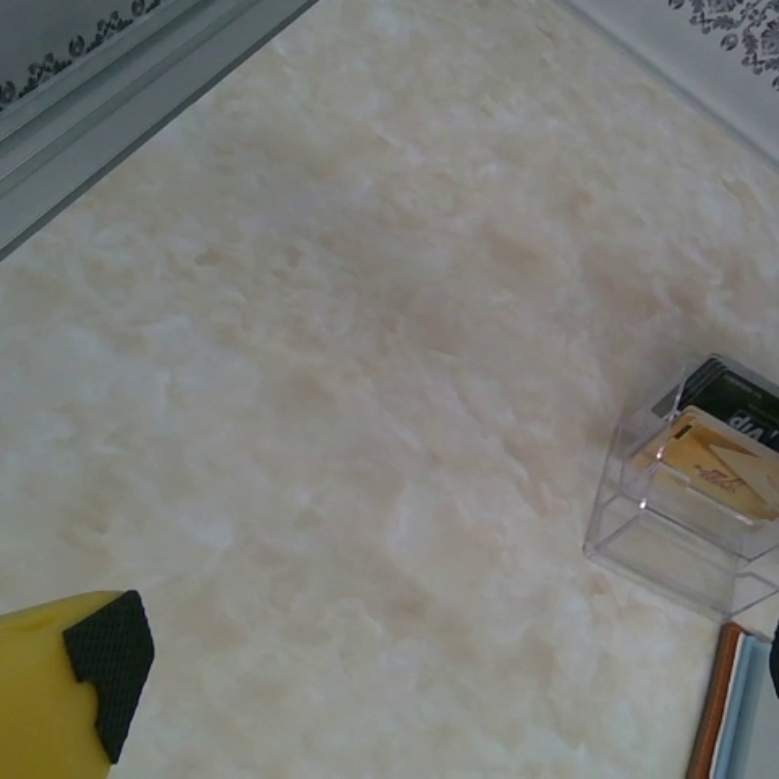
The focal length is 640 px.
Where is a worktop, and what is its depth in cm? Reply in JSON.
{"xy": [354, 325], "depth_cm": 37.8}
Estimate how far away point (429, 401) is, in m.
0.378
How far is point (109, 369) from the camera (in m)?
0.320
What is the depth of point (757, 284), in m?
0.521
